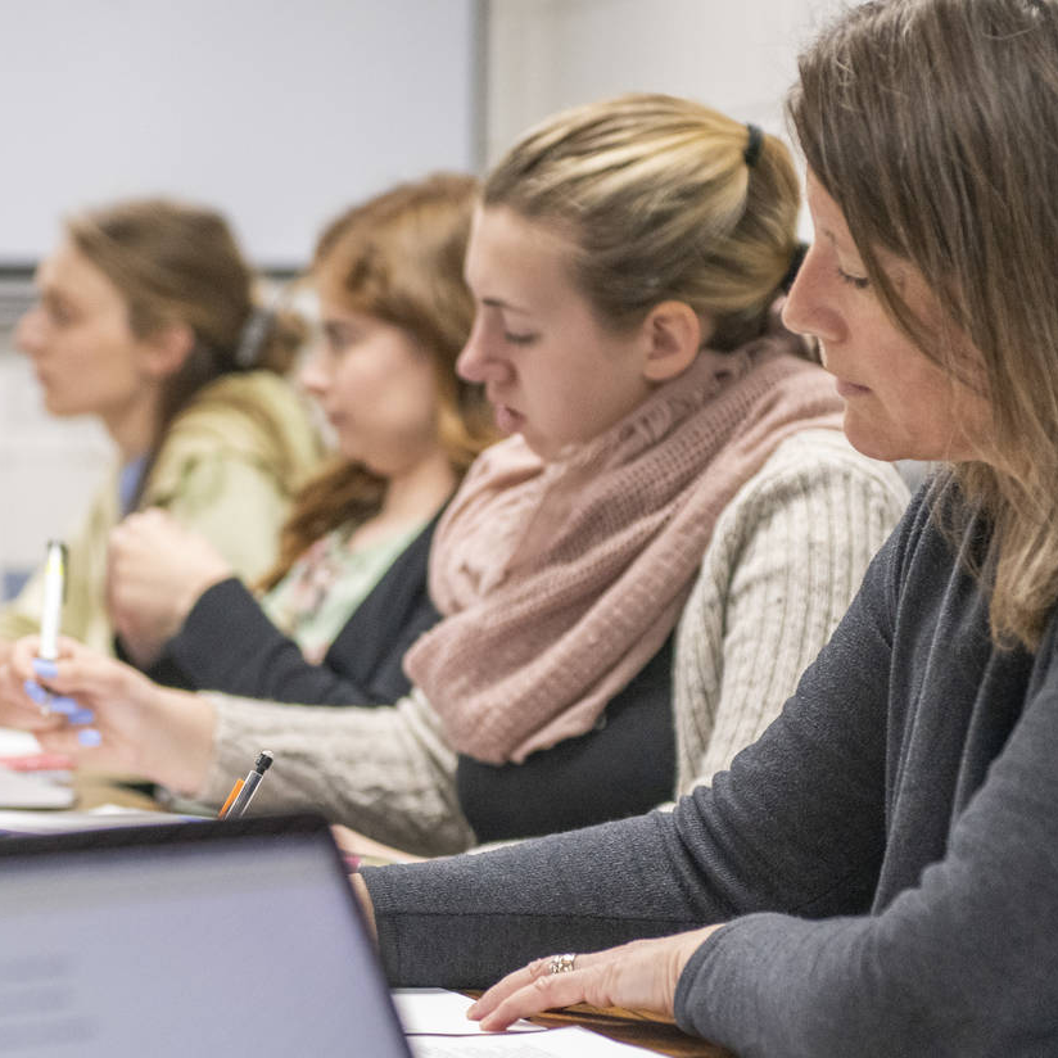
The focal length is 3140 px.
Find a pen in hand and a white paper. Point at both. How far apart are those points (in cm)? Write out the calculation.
Pen in hand: pixel (55, 647), depth: about 241.2 cm
White paper: pixel (55, 819), depth: about 215.5 cm
Difference in the image plane: about 11.0 cm
Depth difference = 241.2 - 215.5 = 25.7 cm
Distance = sqrt(difference in the image plane^2 + depth difference^2) = sqrt(11.0^2 + 25.7^2) = 28.0 cm
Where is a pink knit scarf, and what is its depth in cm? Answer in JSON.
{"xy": [592, 548], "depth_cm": 226.1}
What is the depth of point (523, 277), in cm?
227.5
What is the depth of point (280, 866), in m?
1.477
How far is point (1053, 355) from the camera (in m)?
1.574
